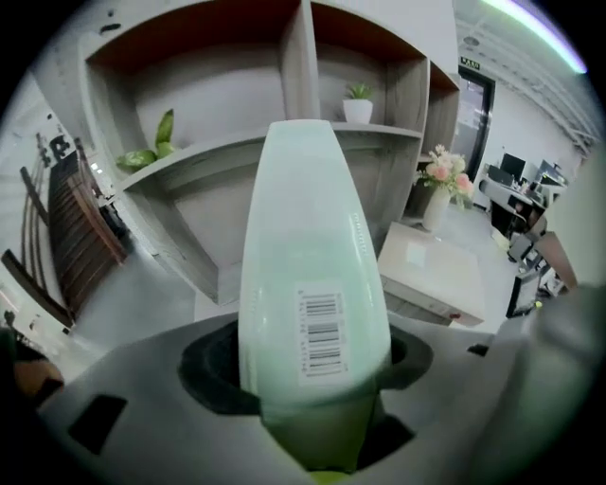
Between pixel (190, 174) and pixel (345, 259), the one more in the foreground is pixel (345, 259).
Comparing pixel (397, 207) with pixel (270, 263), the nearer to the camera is pixel (270, 263).
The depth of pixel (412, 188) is five hundred forty-nine millimetres.
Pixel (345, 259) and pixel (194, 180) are three hundred forty-two millimetres apart.
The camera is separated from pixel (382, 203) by four hundred seventy-nine millimetres.
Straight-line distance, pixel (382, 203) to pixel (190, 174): five hundred seventy-three millimetres.
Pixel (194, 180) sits two hundred forty-eight millimetres from the camera.
